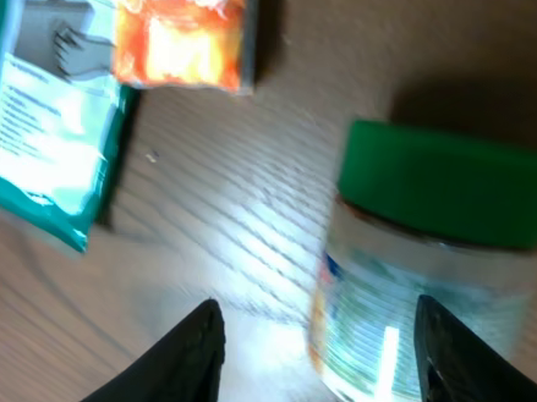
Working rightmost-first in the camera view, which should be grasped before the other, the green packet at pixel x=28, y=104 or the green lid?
the green lid
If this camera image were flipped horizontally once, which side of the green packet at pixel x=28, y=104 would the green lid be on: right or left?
left
